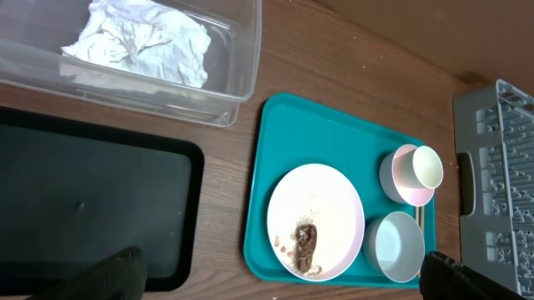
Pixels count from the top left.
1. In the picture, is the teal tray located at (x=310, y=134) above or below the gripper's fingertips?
above
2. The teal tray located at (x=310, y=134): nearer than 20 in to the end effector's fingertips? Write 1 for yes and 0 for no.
1
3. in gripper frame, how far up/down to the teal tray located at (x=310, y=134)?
down by 4.5 in
